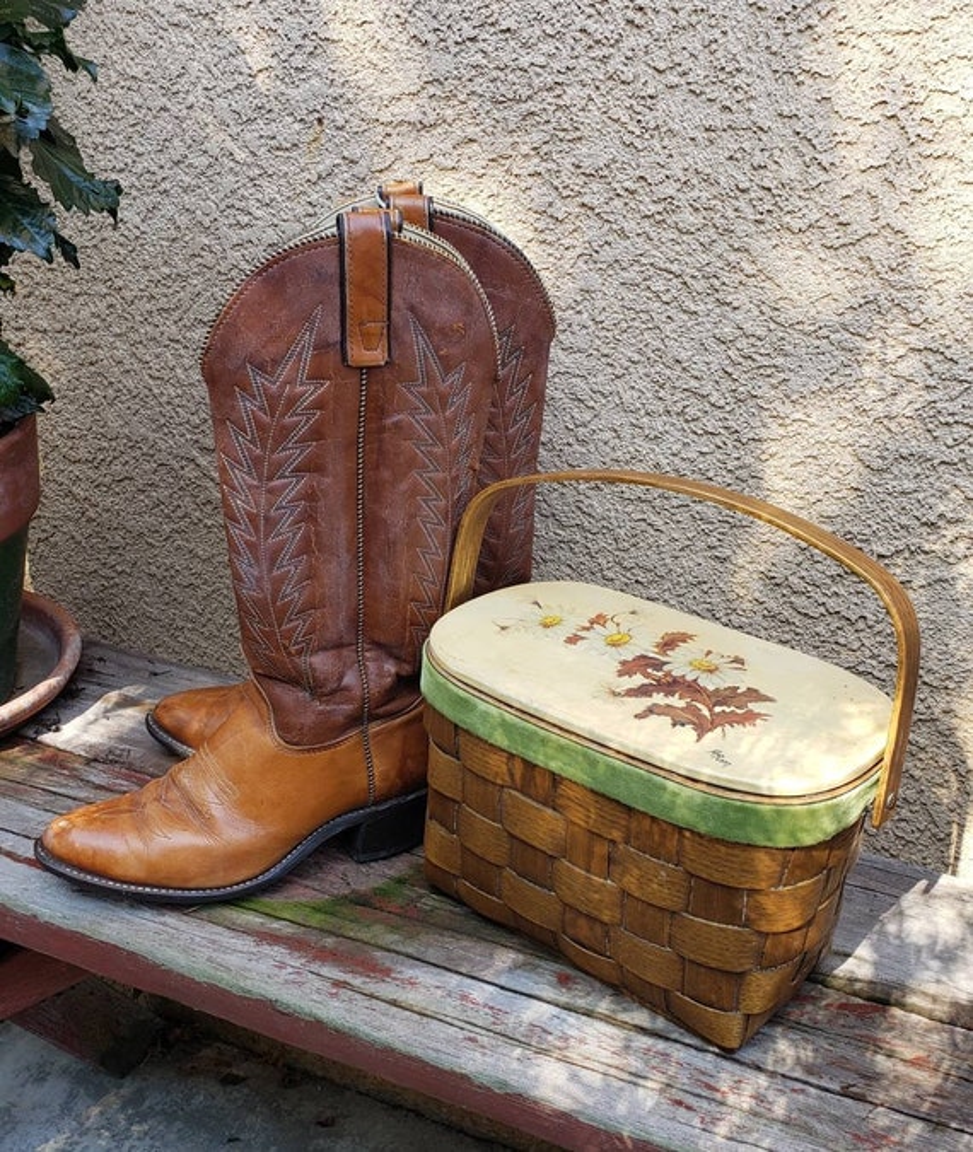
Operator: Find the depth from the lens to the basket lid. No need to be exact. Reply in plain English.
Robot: About 1.06 meters from the camera.
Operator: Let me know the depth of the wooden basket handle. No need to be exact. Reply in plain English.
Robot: It's roughly 1.04 meters from the lens.
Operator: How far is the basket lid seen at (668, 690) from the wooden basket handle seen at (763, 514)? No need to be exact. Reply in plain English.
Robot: Close to 0.11 meters.
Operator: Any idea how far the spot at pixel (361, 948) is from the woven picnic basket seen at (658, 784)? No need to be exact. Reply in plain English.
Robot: About 0.24 meters apart.
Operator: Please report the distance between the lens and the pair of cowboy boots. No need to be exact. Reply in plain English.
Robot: Maybe 1.13 meters.
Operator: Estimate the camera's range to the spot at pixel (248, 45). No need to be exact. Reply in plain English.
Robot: Depth: 1.36 meters.
